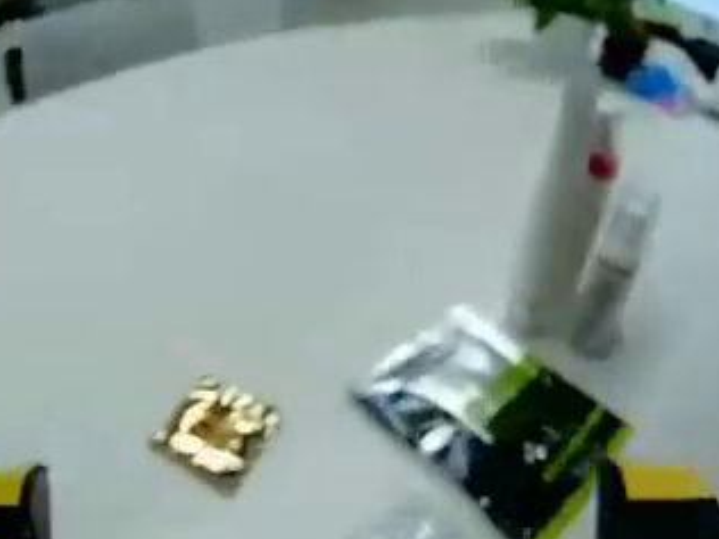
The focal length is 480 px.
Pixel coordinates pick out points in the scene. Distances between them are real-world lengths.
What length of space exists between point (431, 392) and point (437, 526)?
0.295ft

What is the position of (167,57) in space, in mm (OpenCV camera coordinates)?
(-461, -521, 1034)

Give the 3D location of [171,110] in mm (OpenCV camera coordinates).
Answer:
(-287, -249, 680)

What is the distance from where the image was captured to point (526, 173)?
0.54m

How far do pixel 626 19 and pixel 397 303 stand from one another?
0.92 meters

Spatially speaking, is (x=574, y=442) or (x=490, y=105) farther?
(x=490, y=105)

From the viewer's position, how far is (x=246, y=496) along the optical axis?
0.24m

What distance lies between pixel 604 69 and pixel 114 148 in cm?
102.4

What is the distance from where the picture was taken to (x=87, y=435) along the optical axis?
25.7 cm

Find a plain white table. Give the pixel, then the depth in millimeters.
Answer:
(217, 226), 437 millimeters

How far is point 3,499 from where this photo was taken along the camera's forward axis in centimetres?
7.0

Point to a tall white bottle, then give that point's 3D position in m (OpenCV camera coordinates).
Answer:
[563,214], at (0.123, -0.032, 0.272)

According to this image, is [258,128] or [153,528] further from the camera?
[258,128]

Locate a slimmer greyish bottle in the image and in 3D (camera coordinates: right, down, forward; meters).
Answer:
(613, 274), at (0.161, 0.003, 0.276)

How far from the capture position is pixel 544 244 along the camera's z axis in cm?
28.6

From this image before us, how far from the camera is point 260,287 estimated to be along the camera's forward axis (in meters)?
0.37

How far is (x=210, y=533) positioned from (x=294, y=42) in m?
1.04

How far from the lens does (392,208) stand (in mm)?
468

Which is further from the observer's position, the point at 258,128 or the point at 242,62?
the point at 242,62

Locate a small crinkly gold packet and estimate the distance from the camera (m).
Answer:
[217,428], 0.271 m

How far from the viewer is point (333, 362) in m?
0.32

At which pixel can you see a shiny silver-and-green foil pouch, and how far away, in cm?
[494, 419], 28.0 cm
